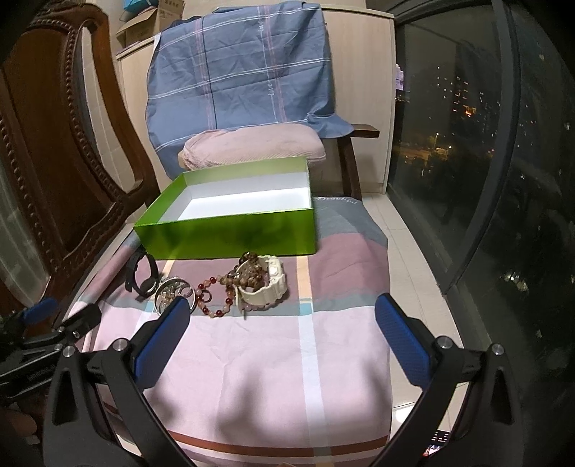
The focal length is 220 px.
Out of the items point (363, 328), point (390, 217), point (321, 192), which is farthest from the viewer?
point (321, 192)

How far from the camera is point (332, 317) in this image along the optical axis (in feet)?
0.72

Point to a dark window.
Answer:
(503,143)

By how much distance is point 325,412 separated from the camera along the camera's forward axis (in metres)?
0.14

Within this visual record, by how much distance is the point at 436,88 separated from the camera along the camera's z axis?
0.61 metres

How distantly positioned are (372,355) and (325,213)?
239mm

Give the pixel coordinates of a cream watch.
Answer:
(264, 282)

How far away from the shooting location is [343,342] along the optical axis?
196 millimetres

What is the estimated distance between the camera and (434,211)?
31.27 inches

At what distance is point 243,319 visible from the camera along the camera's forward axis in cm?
23.1

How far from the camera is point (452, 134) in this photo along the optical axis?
0.60 metres

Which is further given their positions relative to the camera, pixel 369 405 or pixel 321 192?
pixel 321 192

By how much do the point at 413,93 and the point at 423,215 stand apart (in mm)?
613

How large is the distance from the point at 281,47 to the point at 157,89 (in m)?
0.65

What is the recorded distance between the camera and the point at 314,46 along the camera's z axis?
74.2 centimetres

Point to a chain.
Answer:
(172, 289)

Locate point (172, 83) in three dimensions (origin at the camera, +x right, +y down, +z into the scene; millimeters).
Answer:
(-559, -754, 816)

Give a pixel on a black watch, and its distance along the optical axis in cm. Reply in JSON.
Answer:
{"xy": [142, 271], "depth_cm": 30.4}

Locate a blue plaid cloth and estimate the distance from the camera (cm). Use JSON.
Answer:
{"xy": [244, 68], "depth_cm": 82.0}

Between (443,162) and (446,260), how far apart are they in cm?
39.5

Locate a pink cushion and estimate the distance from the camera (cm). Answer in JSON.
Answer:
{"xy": [251, 145], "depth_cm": 51.1}

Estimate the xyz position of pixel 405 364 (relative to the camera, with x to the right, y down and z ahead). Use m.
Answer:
(0.051, 0.055, 0.070)

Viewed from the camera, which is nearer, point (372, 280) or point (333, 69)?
point (372, 280)
